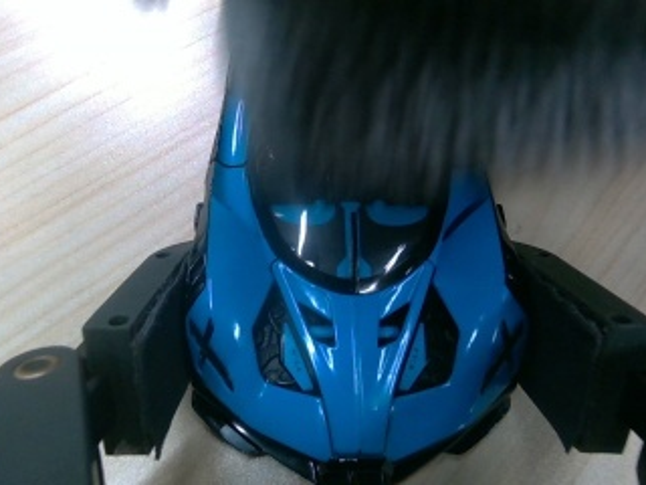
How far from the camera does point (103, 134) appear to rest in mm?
134

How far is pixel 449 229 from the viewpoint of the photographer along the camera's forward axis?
82 mm

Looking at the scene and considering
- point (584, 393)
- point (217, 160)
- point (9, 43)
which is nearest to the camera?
point (584, 393)

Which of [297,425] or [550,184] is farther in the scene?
[550,184]

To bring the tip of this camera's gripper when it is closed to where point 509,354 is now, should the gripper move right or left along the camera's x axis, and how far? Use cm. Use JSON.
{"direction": "right", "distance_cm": 2.6}

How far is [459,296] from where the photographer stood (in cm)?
7.6

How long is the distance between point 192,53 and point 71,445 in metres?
0.142

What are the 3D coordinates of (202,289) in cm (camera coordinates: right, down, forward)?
(-2.0, 0.8, 7.4)

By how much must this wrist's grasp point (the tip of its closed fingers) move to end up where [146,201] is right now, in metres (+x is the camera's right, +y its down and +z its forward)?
(-0.055, -0.019, 0.009)

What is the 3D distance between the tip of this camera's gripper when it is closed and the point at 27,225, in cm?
8.7

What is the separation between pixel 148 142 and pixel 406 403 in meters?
0.108

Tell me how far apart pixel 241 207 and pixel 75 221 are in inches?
2.50

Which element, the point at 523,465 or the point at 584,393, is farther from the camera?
the point at 523,465

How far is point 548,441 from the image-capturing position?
0.095m

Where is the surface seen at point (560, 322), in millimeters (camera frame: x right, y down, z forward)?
(38, 13, 71)

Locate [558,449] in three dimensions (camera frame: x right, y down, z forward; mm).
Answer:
(50, 44, 94)

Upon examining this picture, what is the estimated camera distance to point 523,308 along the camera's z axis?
7.7 cm

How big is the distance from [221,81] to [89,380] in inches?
4.52

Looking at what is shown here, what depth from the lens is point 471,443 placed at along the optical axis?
0.078 meters

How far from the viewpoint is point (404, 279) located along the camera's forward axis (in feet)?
0.253

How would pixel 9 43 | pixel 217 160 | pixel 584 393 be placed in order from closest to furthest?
pixel 584 393 → pixel 217 160 → pixel 9 43

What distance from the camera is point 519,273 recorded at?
0.264 feet

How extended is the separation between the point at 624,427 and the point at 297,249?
0.057 metres

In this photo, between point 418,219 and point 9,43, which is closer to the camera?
point 418,219

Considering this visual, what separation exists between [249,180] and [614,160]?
115mm

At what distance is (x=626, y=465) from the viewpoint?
8.3cm

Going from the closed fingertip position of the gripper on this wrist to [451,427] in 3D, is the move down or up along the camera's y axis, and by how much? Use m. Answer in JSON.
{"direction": "down", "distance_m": 0.022}
